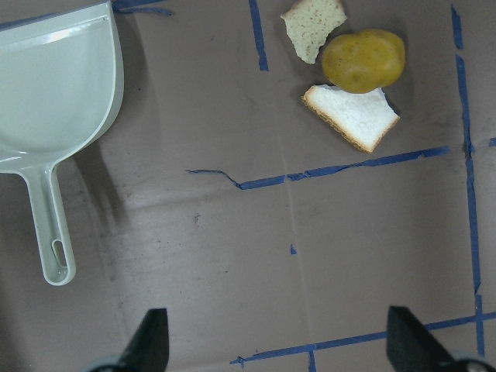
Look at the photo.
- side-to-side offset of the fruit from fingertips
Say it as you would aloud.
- eleven centimetres right
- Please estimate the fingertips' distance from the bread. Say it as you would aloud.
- thirty-three centimetres
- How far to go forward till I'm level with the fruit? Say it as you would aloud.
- twenty-four centimetres
